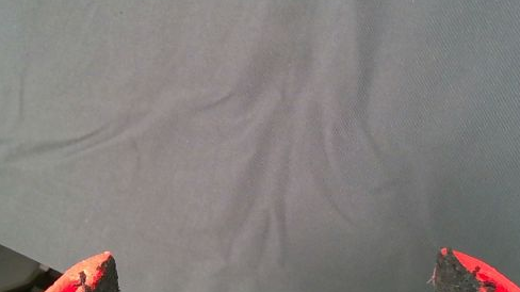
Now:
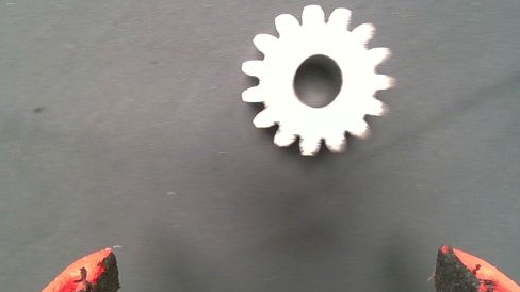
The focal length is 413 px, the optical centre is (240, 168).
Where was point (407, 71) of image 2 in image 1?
out of view
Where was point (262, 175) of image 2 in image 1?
out of view
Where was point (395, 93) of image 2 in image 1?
out of view
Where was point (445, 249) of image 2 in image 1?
on the gripper
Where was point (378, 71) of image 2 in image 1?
out of view
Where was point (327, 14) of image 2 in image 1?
out of view
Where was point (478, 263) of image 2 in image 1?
on the gripper
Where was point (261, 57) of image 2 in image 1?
out of view
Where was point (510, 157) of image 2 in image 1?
out of view
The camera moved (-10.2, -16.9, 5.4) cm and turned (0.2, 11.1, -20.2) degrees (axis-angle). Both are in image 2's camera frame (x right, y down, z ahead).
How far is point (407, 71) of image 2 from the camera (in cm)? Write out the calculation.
In image 1: out of view, so can't triangulate
Depth ≈ 13.7 cm
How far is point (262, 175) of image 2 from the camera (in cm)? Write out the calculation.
In image 1: out of view, so can't triangulate
Depth ≈ 14.4 cm
